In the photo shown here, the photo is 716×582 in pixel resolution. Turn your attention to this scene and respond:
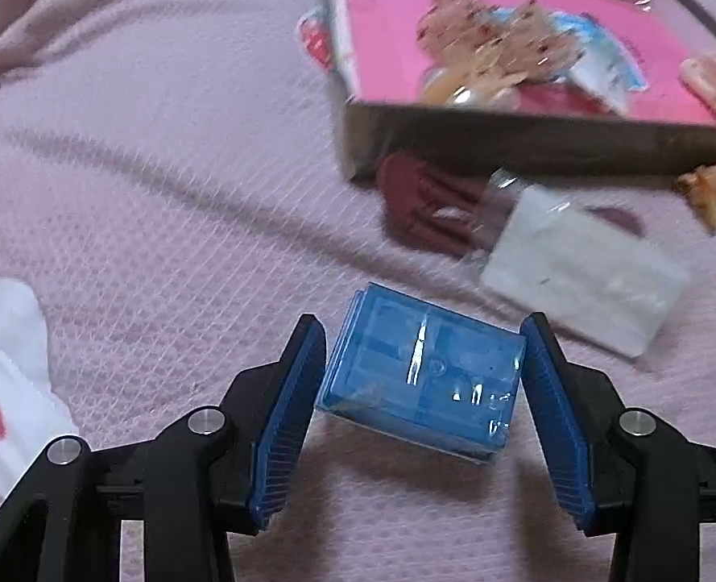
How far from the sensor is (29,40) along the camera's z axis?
22.5cm

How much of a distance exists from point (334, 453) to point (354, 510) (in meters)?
0.018

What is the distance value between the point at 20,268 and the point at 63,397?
2.19 inches

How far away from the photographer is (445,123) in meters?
0.175

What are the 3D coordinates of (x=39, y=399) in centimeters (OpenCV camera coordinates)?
(-10.9, 4.1, 14.3)

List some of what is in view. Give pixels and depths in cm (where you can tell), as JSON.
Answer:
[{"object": "maroon hair clip", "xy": [420, 202], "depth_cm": 17.4}, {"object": "clear packet", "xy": [581, 270]}, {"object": "tray", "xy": [581, 147], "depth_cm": 19.1}]

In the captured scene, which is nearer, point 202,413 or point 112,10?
point 202,413

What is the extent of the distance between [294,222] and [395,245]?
0.124 feet

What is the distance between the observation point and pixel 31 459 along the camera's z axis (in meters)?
0.133

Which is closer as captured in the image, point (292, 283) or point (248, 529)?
point (248, 529)

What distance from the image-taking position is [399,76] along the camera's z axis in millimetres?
234

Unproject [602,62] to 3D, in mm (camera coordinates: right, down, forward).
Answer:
(144, -133, 245)

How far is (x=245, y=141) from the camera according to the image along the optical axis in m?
0.200

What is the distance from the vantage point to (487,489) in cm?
13.9

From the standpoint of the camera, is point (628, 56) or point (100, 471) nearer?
point (100, 471)

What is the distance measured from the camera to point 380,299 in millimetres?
112

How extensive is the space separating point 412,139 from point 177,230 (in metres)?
0.094

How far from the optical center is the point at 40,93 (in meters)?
0.214
